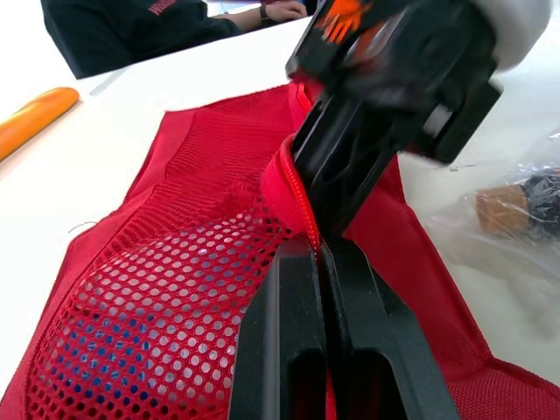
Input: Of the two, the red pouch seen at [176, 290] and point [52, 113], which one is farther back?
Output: point [52, 113]
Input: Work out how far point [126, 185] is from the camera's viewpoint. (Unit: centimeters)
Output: 26.0 cm
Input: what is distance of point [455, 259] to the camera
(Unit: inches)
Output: 5.6 in
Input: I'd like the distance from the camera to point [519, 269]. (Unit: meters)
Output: 0.133 m
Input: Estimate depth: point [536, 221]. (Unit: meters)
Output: 0.146 m
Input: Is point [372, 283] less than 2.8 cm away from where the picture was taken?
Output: no
